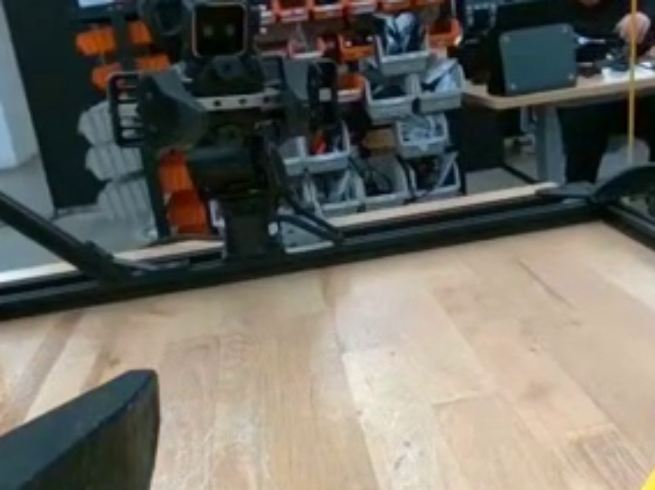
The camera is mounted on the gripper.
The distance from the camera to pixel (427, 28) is 2.309 metres.
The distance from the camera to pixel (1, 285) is 0.793 metres.
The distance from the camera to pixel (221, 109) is 0.594 metres.
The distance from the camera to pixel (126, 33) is 2.632 metres.
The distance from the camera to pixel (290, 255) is 0.767 metres.
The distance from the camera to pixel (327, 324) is 0.624 metres.
